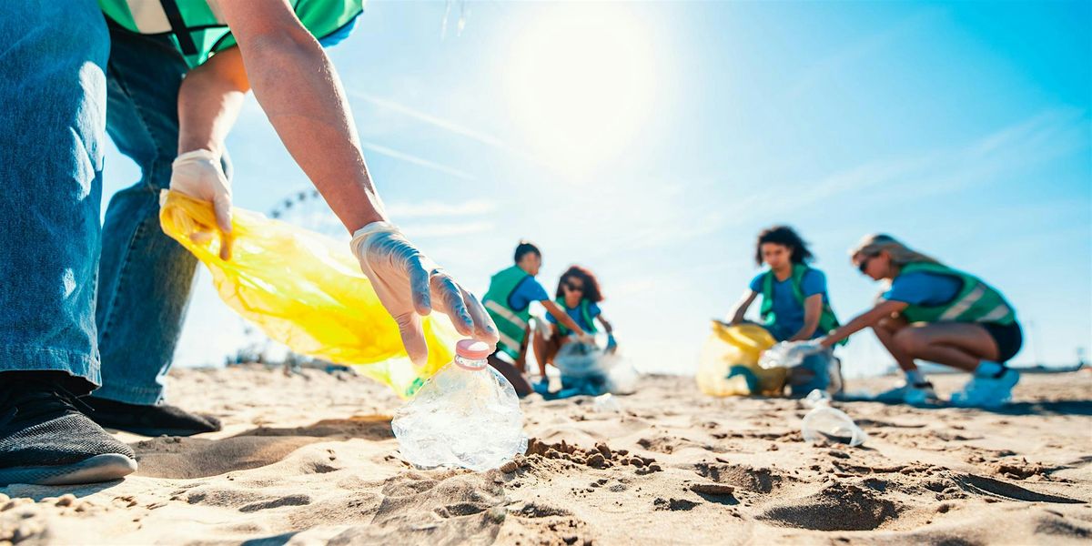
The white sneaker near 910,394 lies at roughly 2.069m from the camera.
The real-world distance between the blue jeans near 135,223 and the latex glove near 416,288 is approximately 0.651m.
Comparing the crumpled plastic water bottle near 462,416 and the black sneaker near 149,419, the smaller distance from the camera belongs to the crumpled plastic water bottle.
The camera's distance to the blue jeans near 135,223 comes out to 1.097m.
